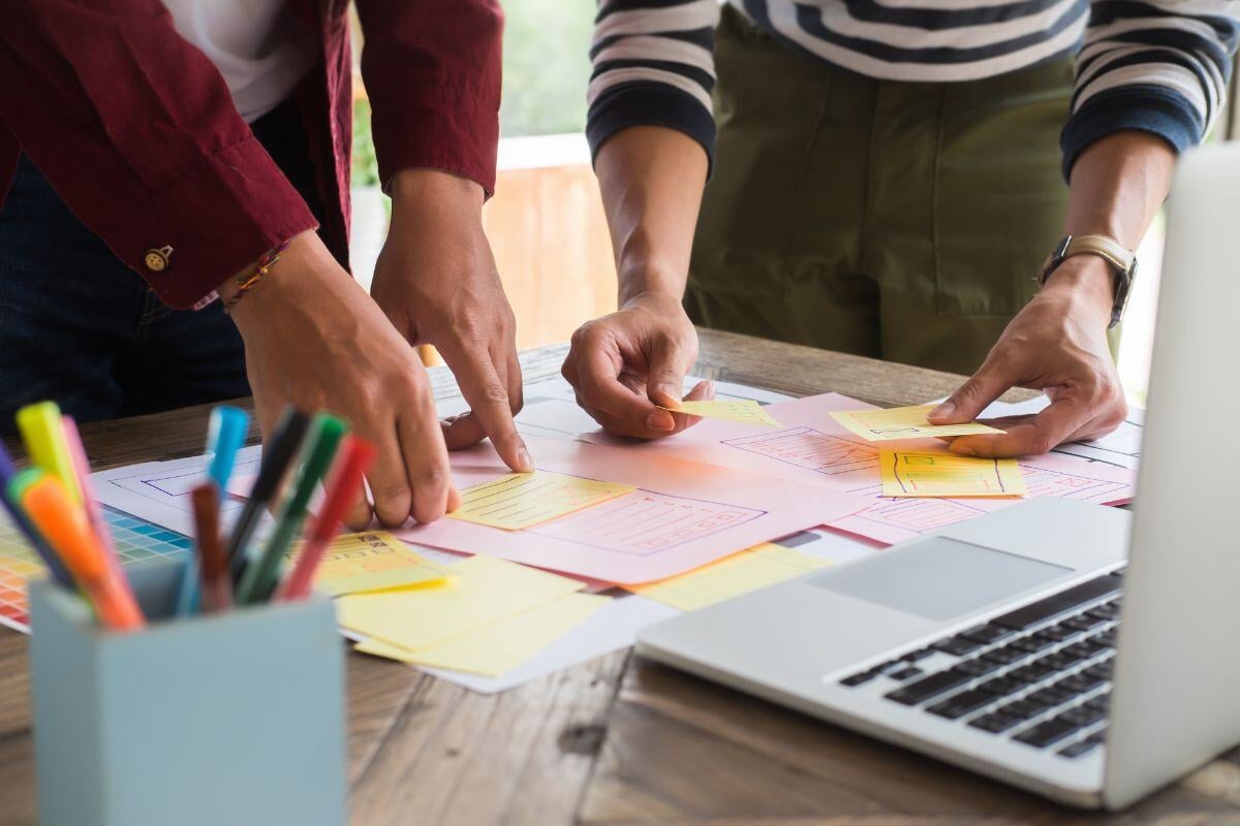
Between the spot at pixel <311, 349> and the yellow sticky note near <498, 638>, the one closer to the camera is the yellow sticky note near <498, 638>.
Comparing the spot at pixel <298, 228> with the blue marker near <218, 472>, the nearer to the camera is the blue marker near <218, 472>.
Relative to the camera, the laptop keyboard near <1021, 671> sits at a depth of 787 mm.
